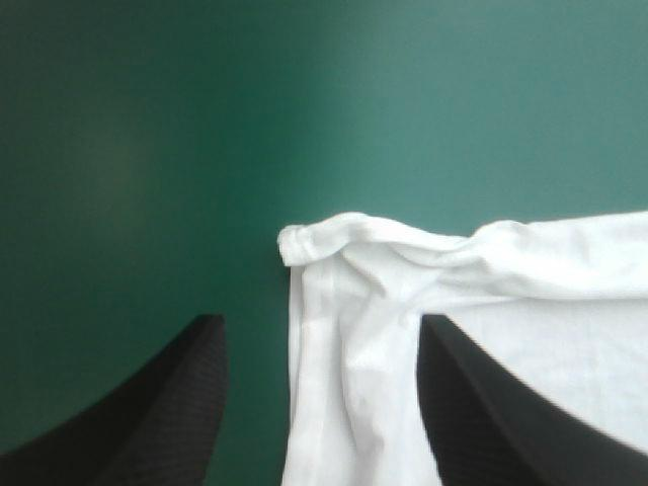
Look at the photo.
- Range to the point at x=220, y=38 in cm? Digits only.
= 36.0
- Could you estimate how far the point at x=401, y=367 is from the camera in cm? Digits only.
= 29.8
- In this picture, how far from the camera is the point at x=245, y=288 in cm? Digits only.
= 31.5
